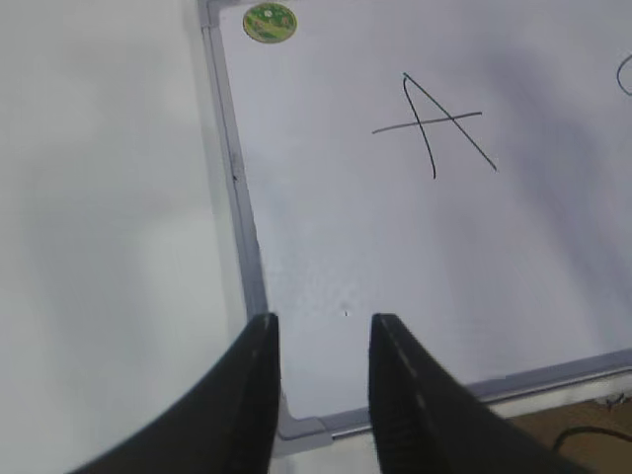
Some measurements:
Of point x=315, y=158 and point x=386, y=437, which lies nearer to the camera? Answer in JSON.

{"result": "point x=386, y=437"}

I want the depth gap: how far behind point x=237, y=346 is point x=534, y=99, in m? Round it. Answer in JSON.

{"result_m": 0.42}

Camera-to-green sticker range, in m? Round it. Answer in JSON.

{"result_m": 0.53}

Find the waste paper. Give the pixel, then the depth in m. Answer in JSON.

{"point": null, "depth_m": null}

